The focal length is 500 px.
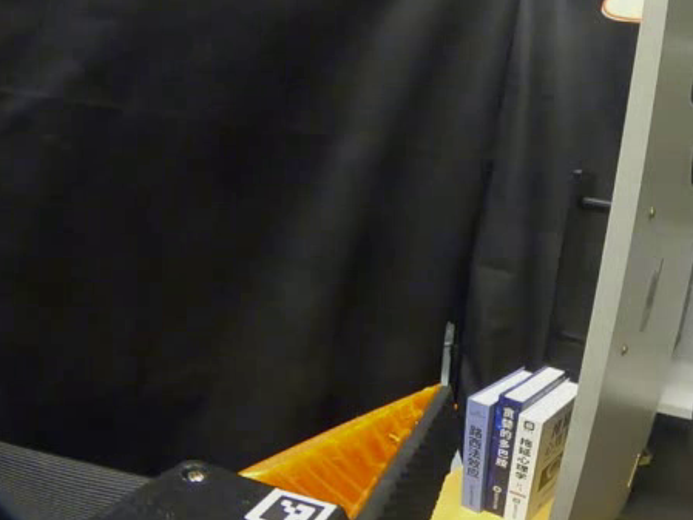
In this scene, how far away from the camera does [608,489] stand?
36.0 centimetres

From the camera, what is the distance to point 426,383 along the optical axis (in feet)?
2.992

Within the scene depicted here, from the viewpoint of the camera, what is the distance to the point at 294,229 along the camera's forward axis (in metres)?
0.643

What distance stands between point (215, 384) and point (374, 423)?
1.764 feet

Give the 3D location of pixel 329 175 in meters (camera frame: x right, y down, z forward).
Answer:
(-0.025, -0.123, 0.653)

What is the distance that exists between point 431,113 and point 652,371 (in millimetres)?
562

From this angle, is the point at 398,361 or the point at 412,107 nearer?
the point at 412,107

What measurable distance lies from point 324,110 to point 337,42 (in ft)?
0.335

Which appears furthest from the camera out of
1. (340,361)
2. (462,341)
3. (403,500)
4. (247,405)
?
(462,341)

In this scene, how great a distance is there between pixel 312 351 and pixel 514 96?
621mm

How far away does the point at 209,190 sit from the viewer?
56.0 cm

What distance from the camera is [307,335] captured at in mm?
687

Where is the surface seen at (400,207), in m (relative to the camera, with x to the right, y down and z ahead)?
(0.084, -0.091, 0.758)

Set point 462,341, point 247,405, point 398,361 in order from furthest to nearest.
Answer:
point 462,341 > point 398,361 > point 247,405

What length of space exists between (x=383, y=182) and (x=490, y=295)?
0.344 meters

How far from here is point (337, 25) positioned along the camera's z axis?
0.588 metres

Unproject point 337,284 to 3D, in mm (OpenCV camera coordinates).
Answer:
(-14, 39, 698)

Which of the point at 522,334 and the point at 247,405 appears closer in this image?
the point at 247,405

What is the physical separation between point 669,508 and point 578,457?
1.203 ft

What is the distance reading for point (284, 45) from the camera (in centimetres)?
55.6

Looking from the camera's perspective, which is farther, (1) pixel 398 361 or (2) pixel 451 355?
(2) pixel 451 355

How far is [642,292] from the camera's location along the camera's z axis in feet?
0.864

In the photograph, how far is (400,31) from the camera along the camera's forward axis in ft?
2.146
